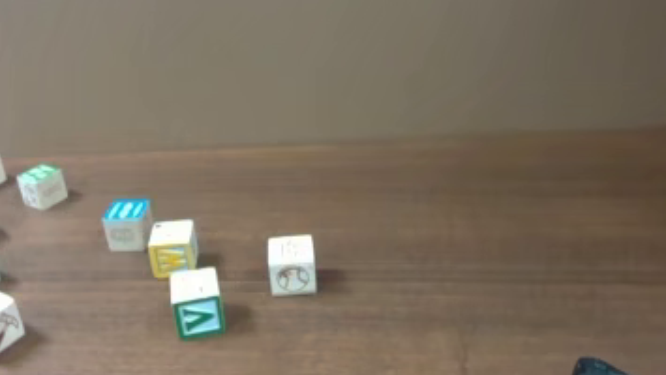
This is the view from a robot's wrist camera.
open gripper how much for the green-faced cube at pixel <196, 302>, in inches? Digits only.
1.1
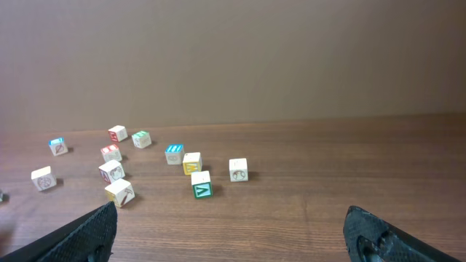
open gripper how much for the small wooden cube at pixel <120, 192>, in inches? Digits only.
1.5
